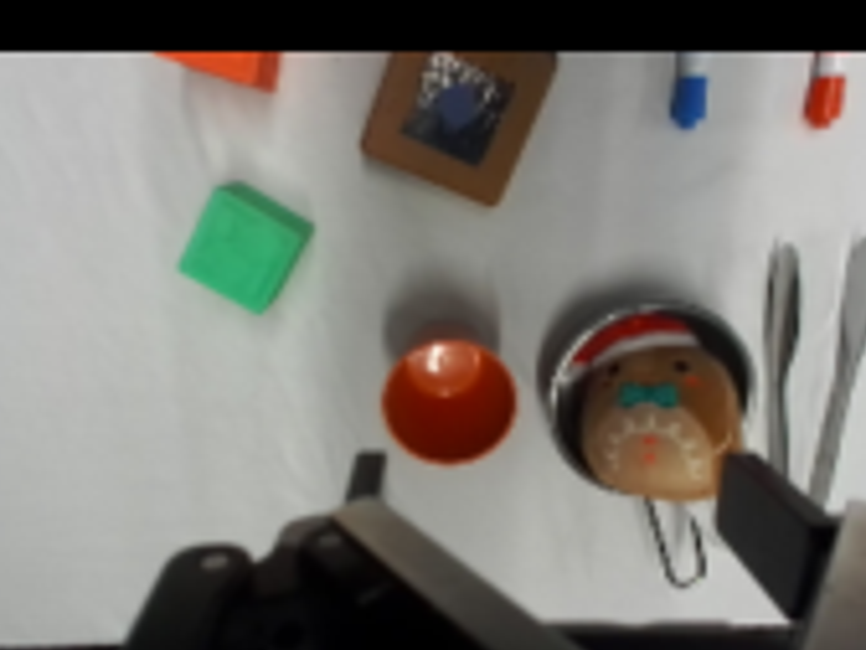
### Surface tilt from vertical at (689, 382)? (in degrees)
46°.

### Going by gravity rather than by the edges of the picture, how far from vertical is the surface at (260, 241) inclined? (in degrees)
88°.

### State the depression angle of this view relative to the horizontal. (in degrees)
76°.

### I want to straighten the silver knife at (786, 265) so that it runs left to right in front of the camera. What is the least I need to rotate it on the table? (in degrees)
82°.

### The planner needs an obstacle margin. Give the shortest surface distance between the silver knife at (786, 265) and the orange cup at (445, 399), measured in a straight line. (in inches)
7.5 inches.

